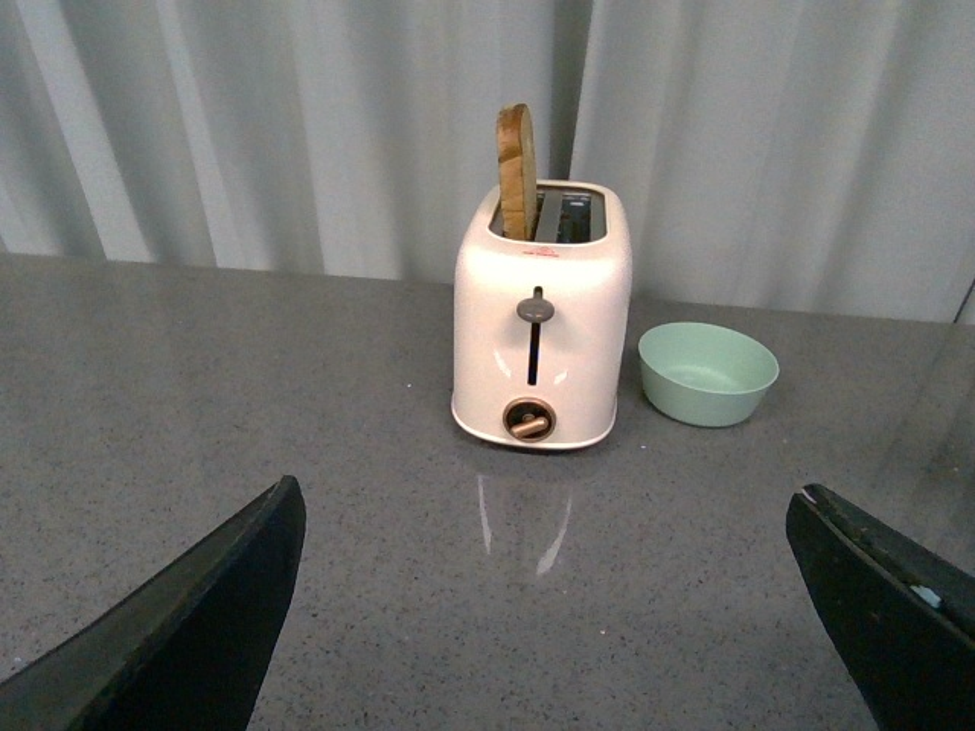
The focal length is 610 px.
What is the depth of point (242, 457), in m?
0.480
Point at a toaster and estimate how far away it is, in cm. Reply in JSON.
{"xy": [541, 329], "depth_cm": 41.1}
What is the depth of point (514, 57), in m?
0.604
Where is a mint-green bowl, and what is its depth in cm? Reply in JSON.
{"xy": [707, 373], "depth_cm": 58.9}
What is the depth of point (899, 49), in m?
0.576
